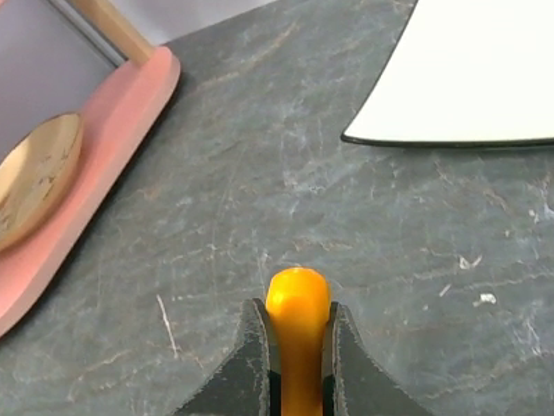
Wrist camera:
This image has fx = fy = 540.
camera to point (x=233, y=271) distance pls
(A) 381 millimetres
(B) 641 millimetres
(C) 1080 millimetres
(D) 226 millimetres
A
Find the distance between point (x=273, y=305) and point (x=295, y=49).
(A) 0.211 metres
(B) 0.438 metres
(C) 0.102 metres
B
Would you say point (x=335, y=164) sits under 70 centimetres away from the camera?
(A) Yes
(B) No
A
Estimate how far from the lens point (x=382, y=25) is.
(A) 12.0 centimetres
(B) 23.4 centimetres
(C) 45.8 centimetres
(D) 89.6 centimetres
C
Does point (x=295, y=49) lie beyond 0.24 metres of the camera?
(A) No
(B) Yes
B
